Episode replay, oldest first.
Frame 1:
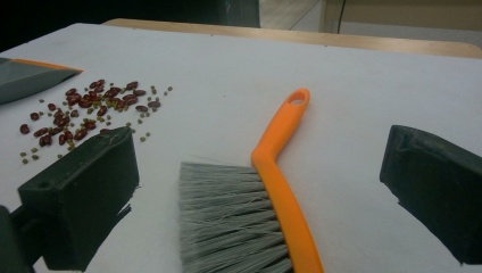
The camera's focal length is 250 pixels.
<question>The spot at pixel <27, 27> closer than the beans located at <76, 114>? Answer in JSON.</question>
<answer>{"result": false}</answer>
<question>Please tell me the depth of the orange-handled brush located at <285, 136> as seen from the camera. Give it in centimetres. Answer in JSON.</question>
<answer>{"result_cm": 21.5}</answer>
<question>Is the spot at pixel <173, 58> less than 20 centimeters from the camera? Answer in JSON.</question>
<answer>{"result": false}</answer>
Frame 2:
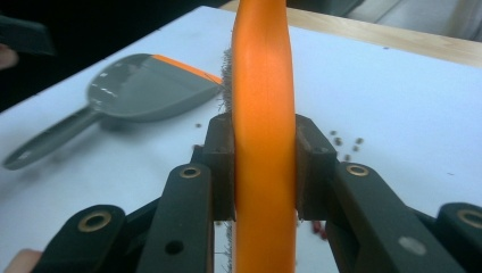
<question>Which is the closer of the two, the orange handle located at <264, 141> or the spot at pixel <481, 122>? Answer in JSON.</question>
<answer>{"result": "orange handle located at <264, 141>"}</answer>
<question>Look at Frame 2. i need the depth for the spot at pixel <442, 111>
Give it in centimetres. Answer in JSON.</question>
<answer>{"result_cm": 25.4}</answer>
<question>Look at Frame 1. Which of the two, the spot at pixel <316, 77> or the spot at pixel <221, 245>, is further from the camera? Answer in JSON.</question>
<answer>{"result": "spot at pixel <316, 77>"}</answer>
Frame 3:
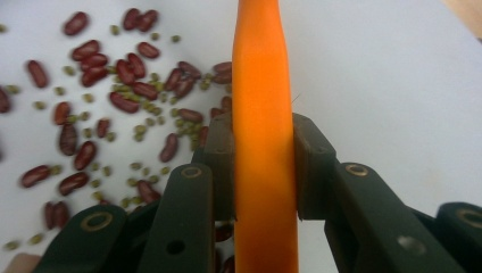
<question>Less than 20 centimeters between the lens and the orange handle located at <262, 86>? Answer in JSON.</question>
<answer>{"result": true}</answer>
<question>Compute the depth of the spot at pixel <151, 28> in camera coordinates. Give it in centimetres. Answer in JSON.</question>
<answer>{"result_cm": 15.0}</answer>
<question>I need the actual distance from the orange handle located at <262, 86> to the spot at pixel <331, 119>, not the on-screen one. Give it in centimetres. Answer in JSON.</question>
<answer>{"result_cm": 10.5}</answer>
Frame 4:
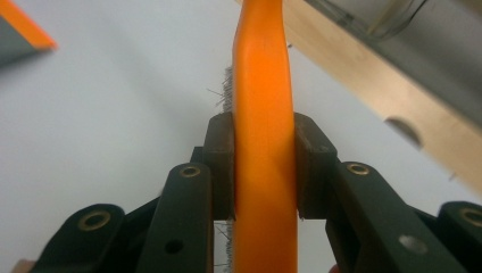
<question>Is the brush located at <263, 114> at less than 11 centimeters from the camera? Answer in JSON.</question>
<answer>{"result": true}</answer>
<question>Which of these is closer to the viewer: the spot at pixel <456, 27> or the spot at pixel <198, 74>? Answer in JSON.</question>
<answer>{"result": "spot at pixel <198, 74>"}</answer>
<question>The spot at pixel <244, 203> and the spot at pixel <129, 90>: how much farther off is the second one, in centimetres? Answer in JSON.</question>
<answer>{"result_cm": 12.9}</answer>
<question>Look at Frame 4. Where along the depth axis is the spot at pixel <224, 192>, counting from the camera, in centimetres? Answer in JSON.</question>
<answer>{"result_cm": 7.7}</answer>
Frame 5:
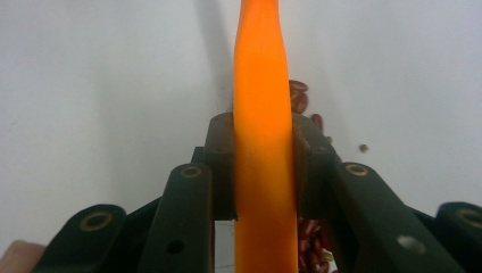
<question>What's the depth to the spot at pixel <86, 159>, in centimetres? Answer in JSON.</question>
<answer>{"result_cm": 15.6}</answer>
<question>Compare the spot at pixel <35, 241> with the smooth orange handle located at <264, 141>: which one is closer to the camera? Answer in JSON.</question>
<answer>{"result": "smooth orange handle located at <264, 141>"}</answer>
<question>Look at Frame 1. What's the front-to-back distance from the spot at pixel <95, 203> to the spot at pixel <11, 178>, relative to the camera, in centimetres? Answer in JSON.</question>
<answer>{"result_cm": 16.0}</answer>
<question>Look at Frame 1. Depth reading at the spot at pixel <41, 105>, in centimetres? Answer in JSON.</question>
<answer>{"result_cm": 32.2}</answer>
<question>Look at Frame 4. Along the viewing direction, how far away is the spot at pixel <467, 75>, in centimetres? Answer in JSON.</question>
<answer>{"result_cm": 108.3}</answer>
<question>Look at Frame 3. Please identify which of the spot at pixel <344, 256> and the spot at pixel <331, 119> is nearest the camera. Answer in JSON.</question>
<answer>{"result": "spot at pixel <344, 256>"}</answer>
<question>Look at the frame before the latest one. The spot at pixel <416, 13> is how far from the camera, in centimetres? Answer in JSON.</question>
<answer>{"result_cm": 110.3}</answer>
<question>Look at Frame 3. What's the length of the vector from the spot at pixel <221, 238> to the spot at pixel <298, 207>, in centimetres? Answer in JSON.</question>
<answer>{"result_cm": 7.0}</answer>
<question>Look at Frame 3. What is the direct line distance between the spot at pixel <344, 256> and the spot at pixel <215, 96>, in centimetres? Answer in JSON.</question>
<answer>{"result_cm": 11.2}</answer>
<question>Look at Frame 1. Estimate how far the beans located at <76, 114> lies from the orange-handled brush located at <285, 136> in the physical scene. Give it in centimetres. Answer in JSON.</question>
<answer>{"result_cm": 24.7}</answer>
